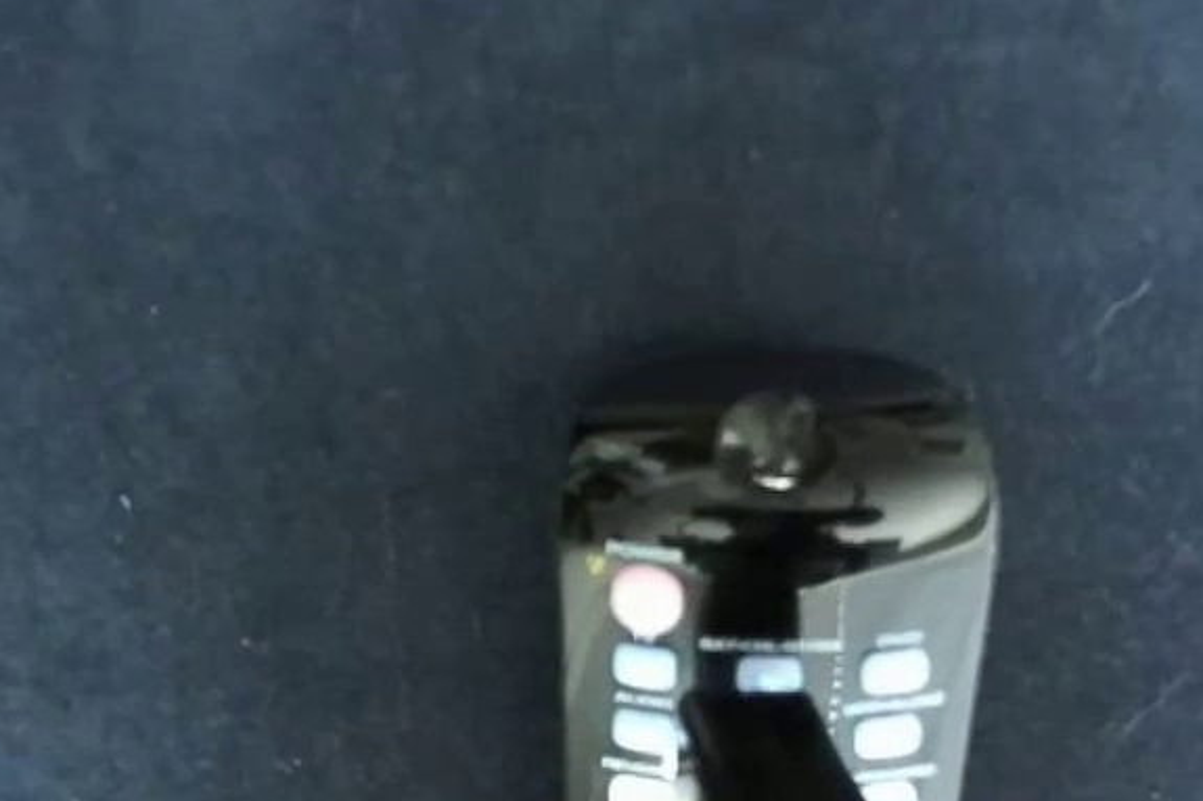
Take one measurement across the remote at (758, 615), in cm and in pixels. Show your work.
Physical size: about 4.9 cm
Endpoints: (566, 622), (986, 608)
Size in pixels = sqrt((986 - 566)^2 + (622 - 608)^2) = 420 px
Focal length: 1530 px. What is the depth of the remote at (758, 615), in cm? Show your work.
Distance from the camera = focal length * physical size / size in pixels = 1530 * 4.9 / 420 = 17.9 cm
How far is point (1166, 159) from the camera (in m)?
0.205
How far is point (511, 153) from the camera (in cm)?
18.9
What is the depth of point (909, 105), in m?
0.196
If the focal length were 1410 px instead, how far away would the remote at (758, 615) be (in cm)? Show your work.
Distance from the camera = focal length * physical size / size in pixels = 1410 * 4.9 / 420 = 16.5 cm
